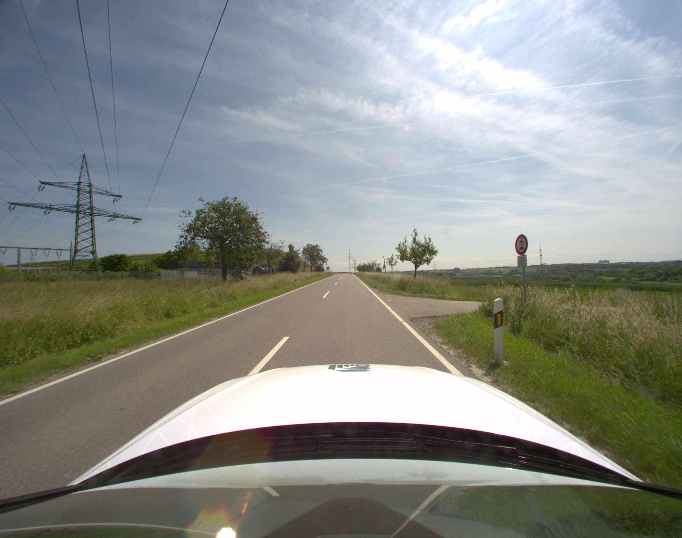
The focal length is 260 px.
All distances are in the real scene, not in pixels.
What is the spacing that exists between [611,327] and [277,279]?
23027mm

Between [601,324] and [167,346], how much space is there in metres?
8.63

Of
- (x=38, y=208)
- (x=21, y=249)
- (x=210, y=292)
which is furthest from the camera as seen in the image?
(x=21, y=249)

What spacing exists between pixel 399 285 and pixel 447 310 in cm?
1139

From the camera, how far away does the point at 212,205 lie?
1653cm

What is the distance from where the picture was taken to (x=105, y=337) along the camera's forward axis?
6.60 m

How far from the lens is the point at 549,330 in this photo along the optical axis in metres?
5.54

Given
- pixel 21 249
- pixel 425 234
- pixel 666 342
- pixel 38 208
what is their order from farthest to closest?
pixel 21 249 → pixel 38 208 → pixel 425 234 → pixel 666 342

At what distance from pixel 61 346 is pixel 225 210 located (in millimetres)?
12092

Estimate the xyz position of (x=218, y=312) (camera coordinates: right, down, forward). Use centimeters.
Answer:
(-503, 175, 1011)

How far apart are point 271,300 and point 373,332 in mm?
9184

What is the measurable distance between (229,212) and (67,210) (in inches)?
1995

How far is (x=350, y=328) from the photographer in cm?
670

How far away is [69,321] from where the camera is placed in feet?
20.0

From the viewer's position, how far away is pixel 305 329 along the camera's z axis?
661cm

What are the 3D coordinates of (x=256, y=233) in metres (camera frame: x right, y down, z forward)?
(-6.67, -2.55, 19.16)

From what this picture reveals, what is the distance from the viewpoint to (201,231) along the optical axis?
17.1m

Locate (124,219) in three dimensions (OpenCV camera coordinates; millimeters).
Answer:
(-44988, -9711, 51902)

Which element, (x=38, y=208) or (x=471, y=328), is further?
(x=38, y=208)

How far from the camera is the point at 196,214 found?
18.2m

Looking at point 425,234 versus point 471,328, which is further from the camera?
point 425,234

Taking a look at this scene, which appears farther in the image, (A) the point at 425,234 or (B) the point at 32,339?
(A) the point at 425,234

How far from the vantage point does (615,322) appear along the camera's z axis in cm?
469
